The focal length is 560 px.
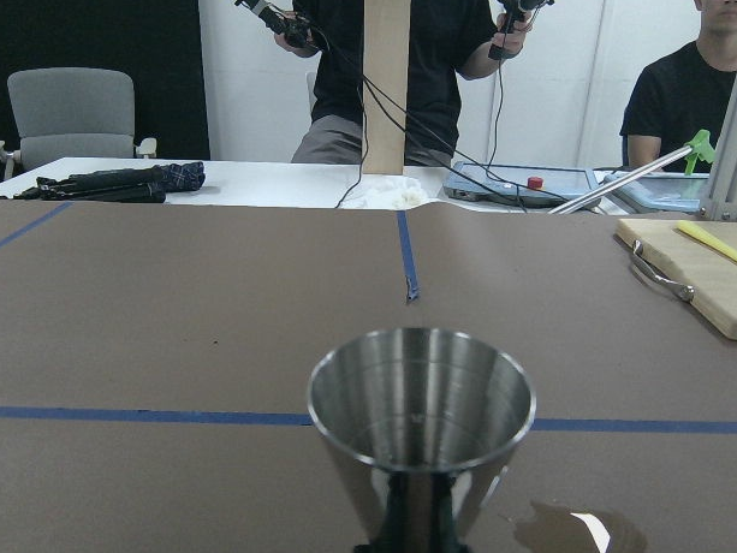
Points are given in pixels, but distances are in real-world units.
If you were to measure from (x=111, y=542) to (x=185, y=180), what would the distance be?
92.2 cm

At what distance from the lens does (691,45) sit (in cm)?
171.3

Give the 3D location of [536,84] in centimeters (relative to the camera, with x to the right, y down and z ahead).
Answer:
(73.3, -83.6, 243.2)

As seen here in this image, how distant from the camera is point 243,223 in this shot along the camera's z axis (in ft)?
2.073

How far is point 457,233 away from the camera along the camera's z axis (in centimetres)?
61.2

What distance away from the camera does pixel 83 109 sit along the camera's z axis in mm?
2166

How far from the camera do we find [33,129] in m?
2.136

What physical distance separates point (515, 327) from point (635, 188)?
80.1 centimetres

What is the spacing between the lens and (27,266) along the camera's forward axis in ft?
1.666

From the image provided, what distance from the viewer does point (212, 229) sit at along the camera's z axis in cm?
60.9

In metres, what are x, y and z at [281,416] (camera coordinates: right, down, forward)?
(-0.050, 0.081, 0.322)

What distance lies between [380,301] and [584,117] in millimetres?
2359

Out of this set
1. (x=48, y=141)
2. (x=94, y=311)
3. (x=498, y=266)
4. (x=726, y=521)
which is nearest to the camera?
(x=726, y=521)

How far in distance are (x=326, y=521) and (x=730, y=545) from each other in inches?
7.11

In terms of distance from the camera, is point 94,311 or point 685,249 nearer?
point 94,311

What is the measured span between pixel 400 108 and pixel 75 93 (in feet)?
5.276

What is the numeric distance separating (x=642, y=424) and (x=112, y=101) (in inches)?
91.57

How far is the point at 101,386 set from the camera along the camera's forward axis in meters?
0.345

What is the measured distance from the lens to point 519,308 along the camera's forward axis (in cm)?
45.3

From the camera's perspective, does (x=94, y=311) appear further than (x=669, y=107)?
No

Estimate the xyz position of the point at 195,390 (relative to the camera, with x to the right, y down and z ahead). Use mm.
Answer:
(-106, 70, 343)

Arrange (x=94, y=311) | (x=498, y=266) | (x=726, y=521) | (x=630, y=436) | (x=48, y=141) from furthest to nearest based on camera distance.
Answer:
(x=48, y=141)
(x=498, y=266)
(x=94, y=311)
(x=630, y=436)
(x=726, y=521)

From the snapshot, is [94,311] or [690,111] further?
[690,111]
